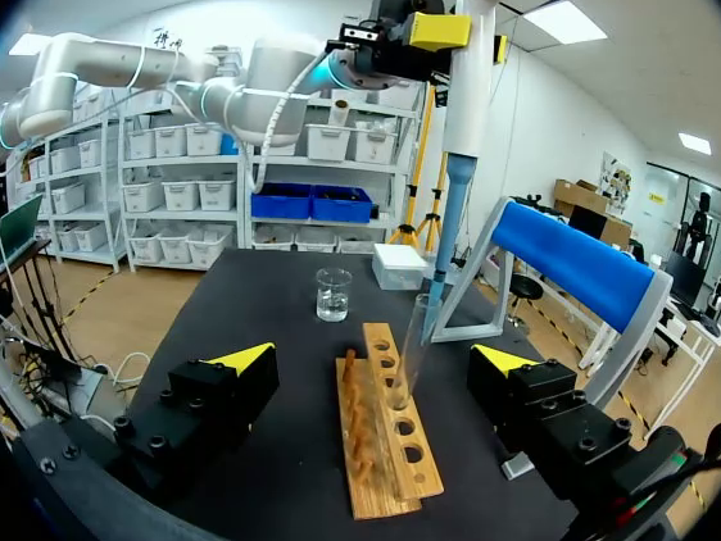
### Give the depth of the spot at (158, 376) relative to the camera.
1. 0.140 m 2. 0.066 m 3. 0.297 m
3

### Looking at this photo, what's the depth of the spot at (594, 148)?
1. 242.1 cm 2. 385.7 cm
1

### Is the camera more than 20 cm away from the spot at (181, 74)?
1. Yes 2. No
1

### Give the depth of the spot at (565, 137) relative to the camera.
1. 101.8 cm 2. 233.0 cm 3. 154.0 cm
2

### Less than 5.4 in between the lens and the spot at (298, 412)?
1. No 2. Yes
1

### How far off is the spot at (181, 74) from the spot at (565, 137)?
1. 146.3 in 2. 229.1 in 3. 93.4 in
1

